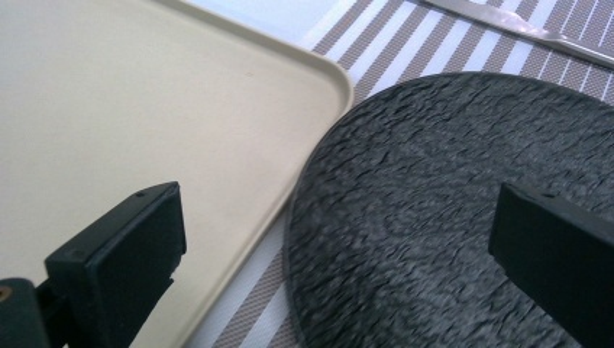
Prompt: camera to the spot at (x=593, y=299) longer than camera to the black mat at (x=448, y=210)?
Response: No

